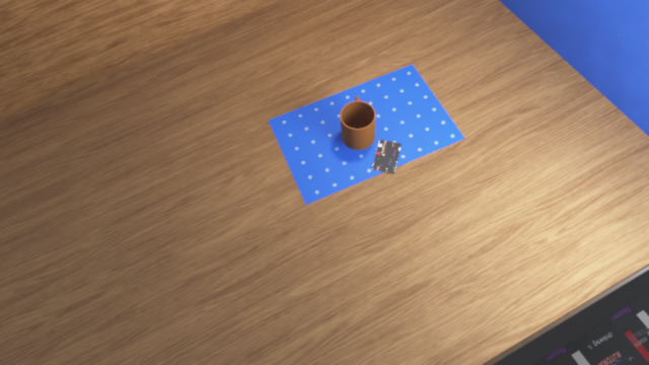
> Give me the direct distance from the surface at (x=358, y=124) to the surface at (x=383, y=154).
0.106 meters
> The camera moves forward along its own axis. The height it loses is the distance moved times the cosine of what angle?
29 degrees
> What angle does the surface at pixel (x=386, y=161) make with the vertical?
90 degrees
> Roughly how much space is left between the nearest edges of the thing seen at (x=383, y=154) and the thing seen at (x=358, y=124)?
0.011 meters
